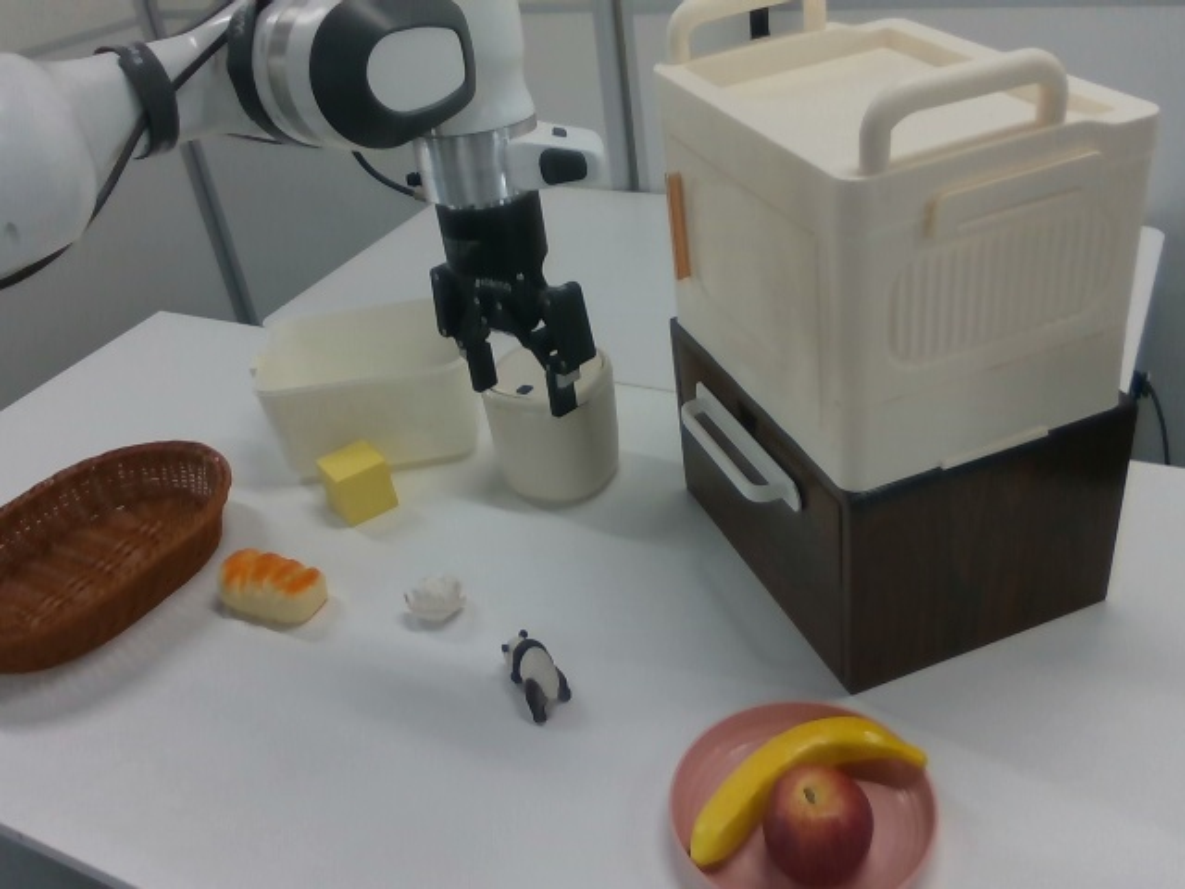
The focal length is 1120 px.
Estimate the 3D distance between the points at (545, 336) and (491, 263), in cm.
6.8
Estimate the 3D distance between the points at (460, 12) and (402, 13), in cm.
5.0
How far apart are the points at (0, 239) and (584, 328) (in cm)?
38.9
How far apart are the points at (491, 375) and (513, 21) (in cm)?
28.3
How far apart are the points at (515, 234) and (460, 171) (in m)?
0.06
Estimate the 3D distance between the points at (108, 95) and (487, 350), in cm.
33.9
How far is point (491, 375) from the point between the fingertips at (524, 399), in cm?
4.4
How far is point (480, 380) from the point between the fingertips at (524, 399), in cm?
4.4
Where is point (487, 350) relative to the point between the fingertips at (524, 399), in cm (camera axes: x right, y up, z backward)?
-3.1, 3.9, -1.8
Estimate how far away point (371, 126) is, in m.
0.67
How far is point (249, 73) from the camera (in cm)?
69.6
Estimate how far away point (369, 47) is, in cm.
65.0
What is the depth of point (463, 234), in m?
0.78
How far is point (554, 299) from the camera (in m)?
0.78
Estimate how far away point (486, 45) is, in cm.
72.0
